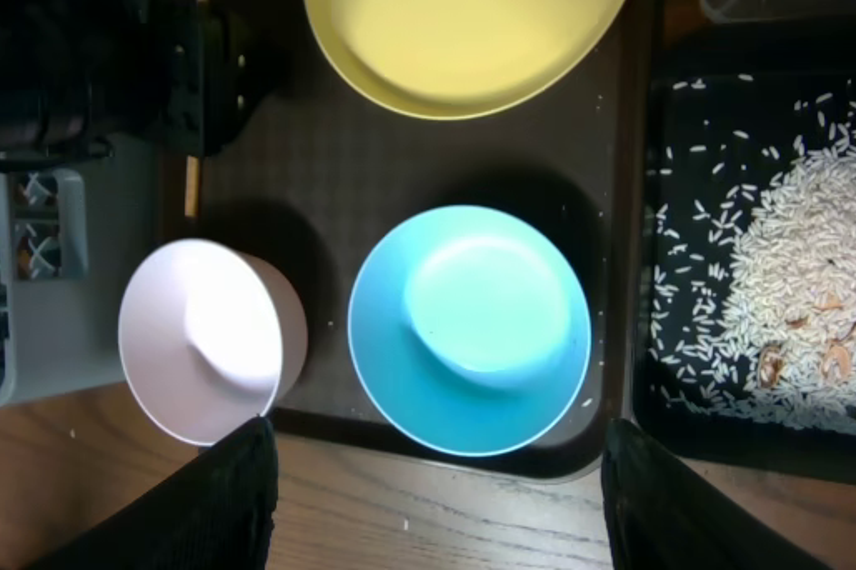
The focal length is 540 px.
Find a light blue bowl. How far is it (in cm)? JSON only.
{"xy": [468, 312], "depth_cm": 29.9}
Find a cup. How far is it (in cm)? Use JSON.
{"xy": [214, 330], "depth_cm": 36.2}
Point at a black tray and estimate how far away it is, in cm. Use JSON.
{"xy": [335, 167], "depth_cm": 32.8}
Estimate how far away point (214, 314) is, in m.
0.360
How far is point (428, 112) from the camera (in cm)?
29.4
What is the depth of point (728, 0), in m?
0.254
